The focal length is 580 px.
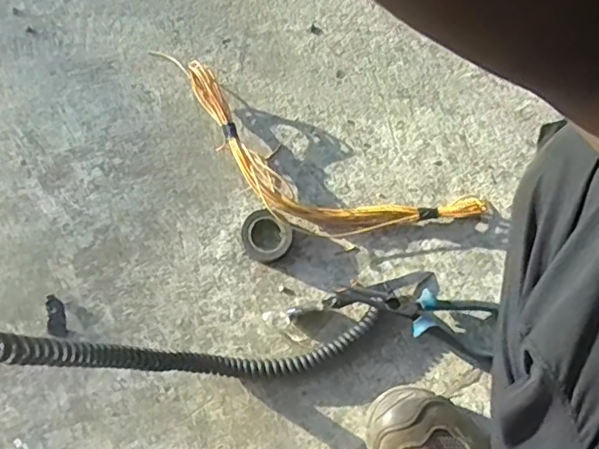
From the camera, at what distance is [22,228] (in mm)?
632

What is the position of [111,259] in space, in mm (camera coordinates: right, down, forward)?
(-202, 38, 626)

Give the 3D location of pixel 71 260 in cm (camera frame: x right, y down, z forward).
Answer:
(-24.5, 3.9, 62.5)

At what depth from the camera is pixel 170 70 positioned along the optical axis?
68.7 cm

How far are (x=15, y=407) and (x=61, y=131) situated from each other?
11.85 inches

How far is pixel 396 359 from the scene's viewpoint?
602mm

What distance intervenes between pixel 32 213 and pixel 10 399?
195 millimetres

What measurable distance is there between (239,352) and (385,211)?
21.5 centimetres

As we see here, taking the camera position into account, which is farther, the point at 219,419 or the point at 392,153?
the point at 392,153

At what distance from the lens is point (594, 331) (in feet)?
0.729

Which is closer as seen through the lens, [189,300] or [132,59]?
[189,300]

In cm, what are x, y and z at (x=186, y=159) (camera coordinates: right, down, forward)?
(-12.9, -7.4, 65.8)

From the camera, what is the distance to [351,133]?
671 mm

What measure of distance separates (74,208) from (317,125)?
28.7cm

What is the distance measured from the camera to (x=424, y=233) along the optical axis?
63.8 centimetres

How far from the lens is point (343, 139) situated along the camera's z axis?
26.30 inches

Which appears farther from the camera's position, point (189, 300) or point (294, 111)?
point (294, 111)

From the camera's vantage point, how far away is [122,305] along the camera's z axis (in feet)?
2.002

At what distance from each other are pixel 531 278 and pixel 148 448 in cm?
44.9

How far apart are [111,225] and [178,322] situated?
13.2cm

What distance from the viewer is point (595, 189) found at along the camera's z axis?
0.747ft
